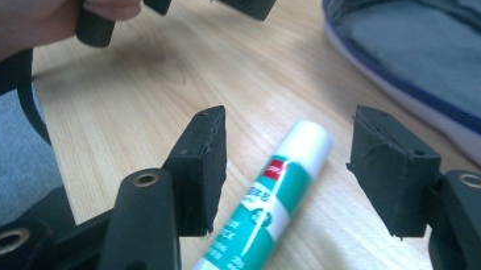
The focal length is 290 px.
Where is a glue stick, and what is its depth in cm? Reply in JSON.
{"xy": [270, 199], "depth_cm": 12.9}
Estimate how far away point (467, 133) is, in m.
0.131
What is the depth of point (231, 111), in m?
0.198
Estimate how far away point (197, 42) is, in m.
0.258
